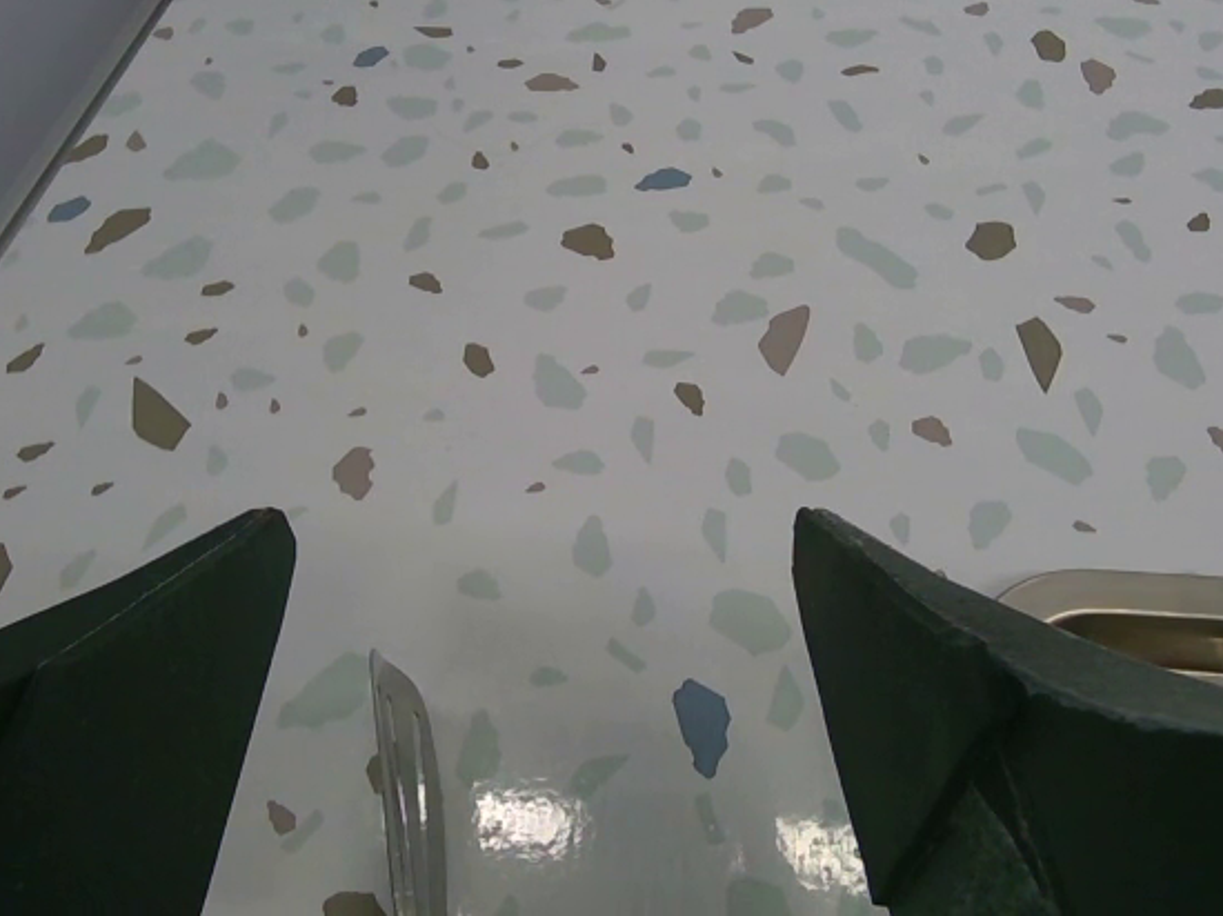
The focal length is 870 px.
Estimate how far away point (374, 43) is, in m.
0.365
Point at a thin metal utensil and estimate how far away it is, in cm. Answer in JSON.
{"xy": [412, 799], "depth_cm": 19.4}
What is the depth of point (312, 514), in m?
0.238
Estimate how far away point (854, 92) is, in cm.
32.5
